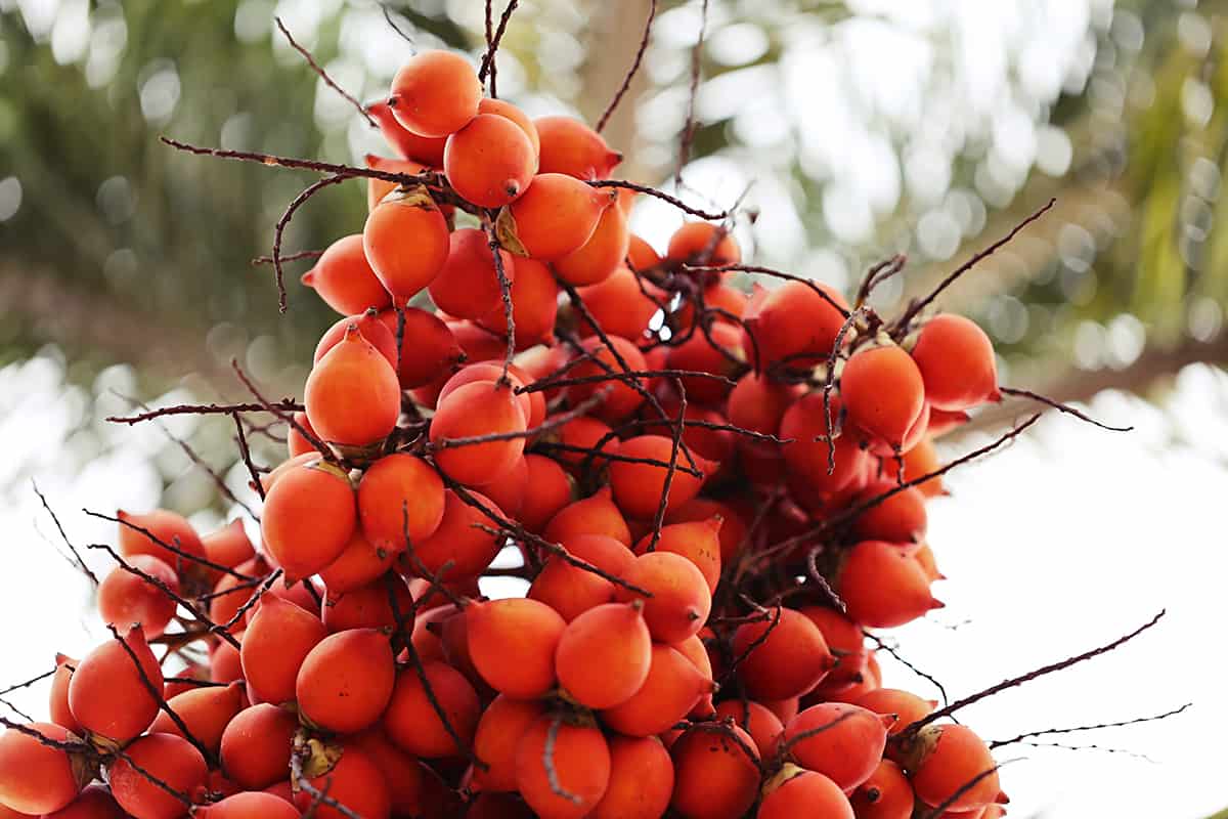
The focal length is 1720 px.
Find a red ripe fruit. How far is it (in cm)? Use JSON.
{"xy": [352, 393], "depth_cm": 47.0}
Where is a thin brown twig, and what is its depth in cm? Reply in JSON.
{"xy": [324, 74], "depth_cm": 54.0}
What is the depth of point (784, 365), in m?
0.571
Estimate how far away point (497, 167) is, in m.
0.486
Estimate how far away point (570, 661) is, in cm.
45.4
